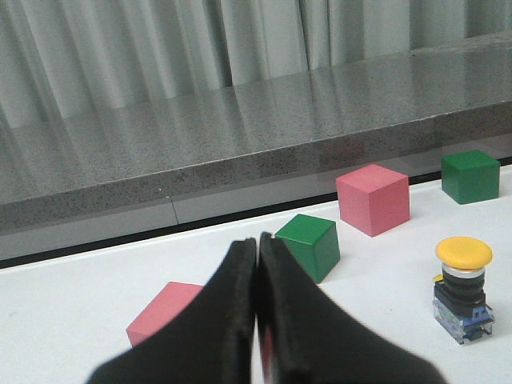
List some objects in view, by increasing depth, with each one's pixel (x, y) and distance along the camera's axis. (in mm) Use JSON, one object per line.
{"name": "small bottle with yellow cap", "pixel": [460, 306], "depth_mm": 302}
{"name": "green cube", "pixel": [313, 242], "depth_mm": 390}
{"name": "red cube", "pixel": [374, 199], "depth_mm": 443}
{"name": "green cube", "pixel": [473, 176], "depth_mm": 472}

